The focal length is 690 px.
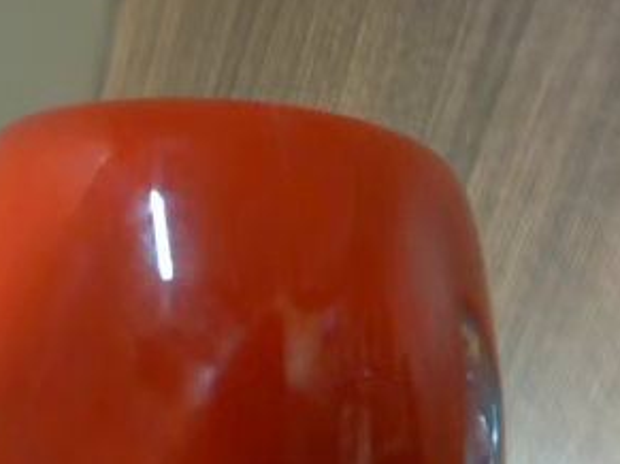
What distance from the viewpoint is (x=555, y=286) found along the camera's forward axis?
281 millimetres

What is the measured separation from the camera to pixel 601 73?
0.898 feet

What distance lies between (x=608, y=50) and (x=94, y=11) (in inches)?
10.63

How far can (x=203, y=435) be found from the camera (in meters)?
0.06

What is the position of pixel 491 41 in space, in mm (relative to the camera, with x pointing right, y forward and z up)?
(70, 295, 76)

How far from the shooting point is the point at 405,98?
1.031ft

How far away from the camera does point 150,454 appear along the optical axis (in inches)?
2.37

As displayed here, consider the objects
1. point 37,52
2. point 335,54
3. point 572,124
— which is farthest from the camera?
point 37,52

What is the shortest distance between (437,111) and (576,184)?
2.47 inches

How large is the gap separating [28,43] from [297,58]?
0.15m

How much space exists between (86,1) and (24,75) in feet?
0.19

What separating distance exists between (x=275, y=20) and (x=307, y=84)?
0.129 feet

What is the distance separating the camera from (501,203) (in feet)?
0.96

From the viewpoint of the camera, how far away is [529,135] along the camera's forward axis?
0.29m

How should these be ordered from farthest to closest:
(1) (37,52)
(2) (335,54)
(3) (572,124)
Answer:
(1) (37,52) → (2) (335,54) → (3) (572,124)

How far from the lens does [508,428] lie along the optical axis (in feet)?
0.95

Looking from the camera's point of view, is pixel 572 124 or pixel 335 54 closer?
pixel 572 124

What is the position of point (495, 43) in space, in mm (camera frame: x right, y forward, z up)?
(72, 294, 75)

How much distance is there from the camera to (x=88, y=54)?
1.311 ft

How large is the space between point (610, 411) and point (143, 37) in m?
0.30

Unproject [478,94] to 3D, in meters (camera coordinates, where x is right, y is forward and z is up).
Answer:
(0.066, 0.297, 0.055)

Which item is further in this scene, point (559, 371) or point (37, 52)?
point (37, 52)

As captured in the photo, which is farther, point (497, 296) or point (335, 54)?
point (335, 54)
